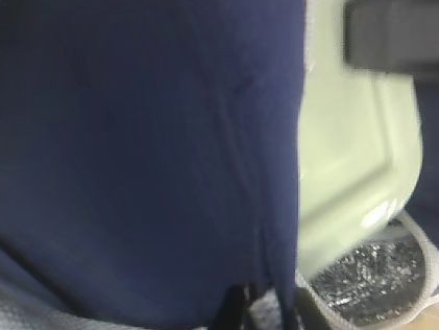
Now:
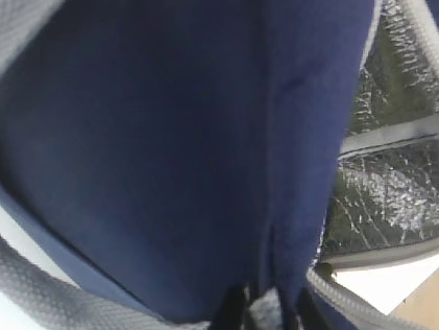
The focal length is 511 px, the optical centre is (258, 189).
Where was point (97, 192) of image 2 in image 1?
[15, 278]
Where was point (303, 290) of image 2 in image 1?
on the gripper
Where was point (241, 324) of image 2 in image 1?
on the gripper
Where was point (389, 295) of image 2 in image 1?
out of view
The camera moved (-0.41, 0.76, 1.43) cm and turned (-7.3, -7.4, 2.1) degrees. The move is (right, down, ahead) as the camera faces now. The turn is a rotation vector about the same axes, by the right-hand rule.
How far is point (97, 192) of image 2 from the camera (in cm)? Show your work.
Match in image 1: (15, 278)
Lens distortion: small
With the camera's turn undone = (15, 278) rotated by (7.3, 7.4, -2.1) degrees = (96, 216)
Parallax in y = 216 - 192 = 24 px
Pixels from centre = 216 - 189 = 27 px
Depth = (focal length * move down - pixels from centre * move ahead) / parallax = (511 * 0.76 - 27 * 1.43) / 24 = (388.36 - 38.61) / 24 = 349.75 / 24 = 14.6 cm
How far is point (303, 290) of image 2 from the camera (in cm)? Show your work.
Match in image 1: it moves with the camera, so can't triangulate
Depth by eye ≈ 11.3 cm
